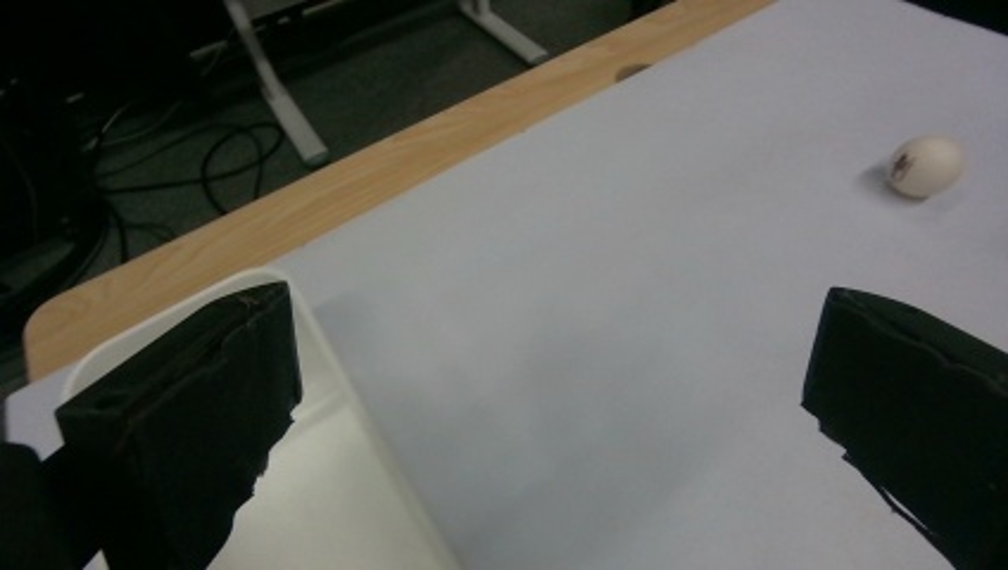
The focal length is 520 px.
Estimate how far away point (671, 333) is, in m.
0.307
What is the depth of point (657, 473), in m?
0.259
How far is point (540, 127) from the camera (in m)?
0.434
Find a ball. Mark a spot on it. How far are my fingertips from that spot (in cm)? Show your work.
Where the fingertips would meet: pixel (548, 319), depth ≈ 11.4 cm
Ball: pixel (925, 167), depth ≈ 32.9 cm
Forward = object depth - fingertip depth = 32.9 - 11.4 = 21.5 cm
Right of the fingertips ≈ 26.2 cm
Down from the fingertips ≈ -8.4 cm
Straight-line distance = √(forward² + right² + down²) = √(21.5² + 26.2² + (-8.4)²) = 34.9 cm
